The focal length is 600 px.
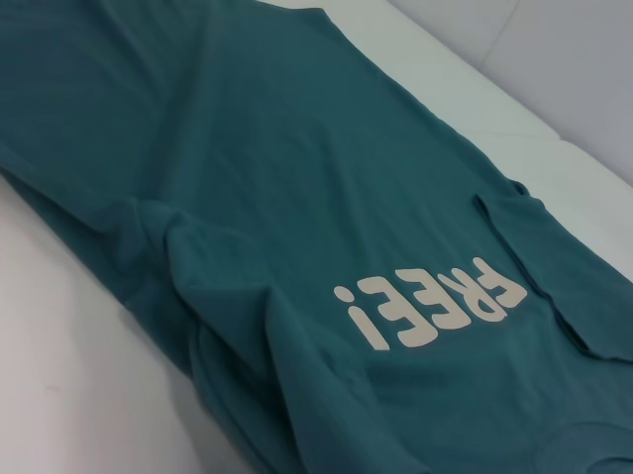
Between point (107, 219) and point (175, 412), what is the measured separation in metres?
0.102

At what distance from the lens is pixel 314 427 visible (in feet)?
0.734

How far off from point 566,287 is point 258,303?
0.322 meters

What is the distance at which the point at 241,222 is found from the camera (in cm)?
36.8

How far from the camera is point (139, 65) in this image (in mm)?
472

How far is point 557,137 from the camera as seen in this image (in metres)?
0.885

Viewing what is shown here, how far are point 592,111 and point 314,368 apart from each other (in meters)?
0.799

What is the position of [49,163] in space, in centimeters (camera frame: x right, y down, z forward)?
(-14.6, -4.0, 33.1)

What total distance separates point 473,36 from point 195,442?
936mm

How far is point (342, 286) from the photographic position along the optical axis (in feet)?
1.183

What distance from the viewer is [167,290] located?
0.276 metres

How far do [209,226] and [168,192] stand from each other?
0.107 feet

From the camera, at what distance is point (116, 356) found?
10.06 inches

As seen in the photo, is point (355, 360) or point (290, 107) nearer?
point (355, 360)

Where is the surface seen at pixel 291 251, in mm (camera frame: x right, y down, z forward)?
(-15, 9, 367)

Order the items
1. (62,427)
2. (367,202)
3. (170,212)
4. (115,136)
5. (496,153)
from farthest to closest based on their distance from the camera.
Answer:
1. (496,153)
2. (367,202)
3. (115,136)
4. (170,212)
5. (62,427)

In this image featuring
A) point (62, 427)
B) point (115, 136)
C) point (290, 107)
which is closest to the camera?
point (62, 427)

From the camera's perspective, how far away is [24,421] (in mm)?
217

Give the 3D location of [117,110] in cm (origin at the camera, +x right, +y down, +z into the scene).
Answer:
(-13.4, -8.5, 40.7)

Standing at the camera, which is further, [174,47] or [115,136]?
[174,47]

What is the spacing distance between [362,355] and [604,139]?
28.31 inches

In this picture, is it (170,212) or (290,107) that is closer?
(170,212)

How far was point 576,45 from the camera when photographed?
2.941 ft
